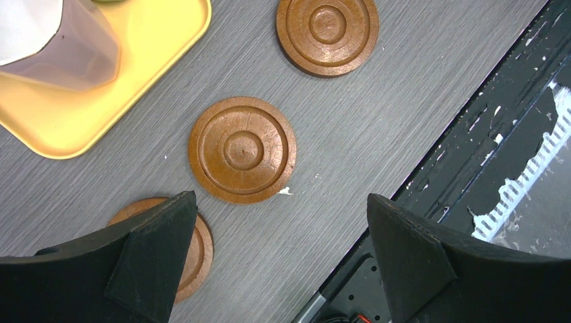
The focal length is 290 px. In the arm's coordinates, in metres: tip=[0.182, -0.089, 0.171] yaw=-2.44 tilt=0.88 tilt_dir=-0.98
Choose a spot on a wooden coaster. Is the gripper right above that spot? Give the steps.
Wooden coaster: pixel (242, 148)
Going straight down, the gripper lands at: (264, 180)
Gap right in the picture: about -0.022 m
Gap up in the picture: about 0.033 m
Picture right, in the arm's axes = (cos(yaw), sin(yaw)) = (cos(-2.44), sin(-2.44)) = (-0.764, -0.645)
Picture up, in the arm's axes = (-sin(yaw), cos(yaw)) = (0.645, -0.764)
Move = gap right * picture right + gap up * picture up = -0.022 * (-0.764, -0.645) + 0.033 * (0.645, -0.764) = (0.038, -0.011) m
New position = tip + move = (0.182, -0.089) + (0.038, -0.011) = (0.220, -0.100) m
Length of the move = sqrt(0.038^2 + (-0.011)^2) = 0.040 m
Lined up (within 0.02 m)? 0.040 >= 0.02, so no
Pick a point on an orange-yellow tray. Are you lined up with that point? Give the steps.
Orange-yellow tray: pixel (58, 119)
Going straight down, the gripper lands at: (264, 180)
Gap right in the picture: about -0.199 m
Gap up in the picture: about 0.061 m
Picture right, in the arm's axes = (cos(yaw), sin(yaw)) = (cos(-2.44), sin(-2.44)) = (-0.764, -0.645)
Picture up, in the arm's axes = (-sin(yaw), cos(yaw)) = (0.645, -0.764)
Move = gap right * picture right + gap up * picture up = -0.199 * (-0.764, -0.645) + 0.061 * (0.645, -0.764) = (0.191, 0.082) m
New position = tip + move = (0.182, -0.089) + (0.191, 0.082) = (0.373, -0.007) m
Length of the move = sqrt(0.191^2 + 0.082^2) = 0.208 m
Lined up (within 0.02 m)? 0.208 >= 0.02, so no
